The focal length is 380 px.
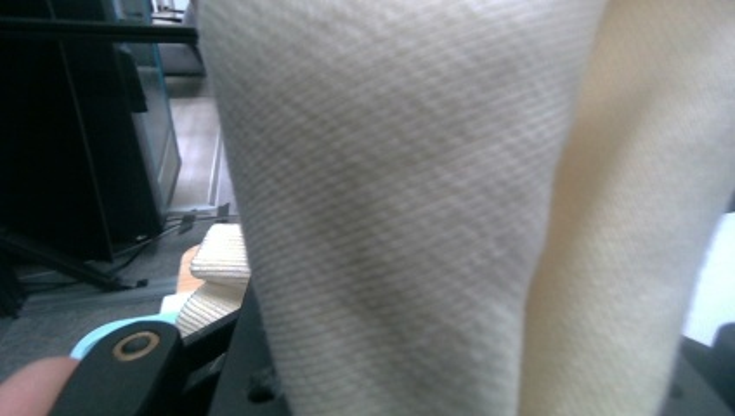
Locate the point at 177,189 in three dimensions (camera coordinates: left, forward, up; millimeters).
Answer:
(914, 1806, 89)

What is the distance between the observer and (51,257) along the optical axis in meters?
1.101

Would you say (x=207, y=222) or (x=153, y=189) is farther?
(x=207, y=222)

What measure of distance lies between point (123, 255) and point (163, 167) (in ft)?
1.366

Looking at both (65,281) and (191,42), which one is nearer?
(191,42)

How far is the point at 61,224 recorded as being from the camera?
1093mm

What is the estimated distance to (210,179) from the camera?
192.1 centimetres

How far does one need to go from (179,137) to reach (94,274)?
54.42 inches

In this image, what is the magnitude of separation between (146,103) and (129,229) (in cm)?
43.3

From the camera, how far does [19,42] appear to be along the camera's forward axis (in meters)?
0.852

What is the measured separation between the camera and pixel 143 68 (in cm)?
131.8

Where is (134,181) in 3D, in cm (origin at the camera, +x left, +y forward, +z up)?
(76.3, 122.4, 8.9)

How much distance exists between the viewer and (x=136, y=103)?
1.150 m

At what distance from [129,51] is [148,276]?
708 mm

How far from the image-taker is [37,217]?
41.80 inches

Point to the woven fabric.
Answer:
(416, 208)

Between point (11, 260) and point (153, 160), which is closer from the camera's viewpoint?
point (11, 260)

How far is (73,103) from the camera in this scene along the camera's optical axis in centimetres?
94.0
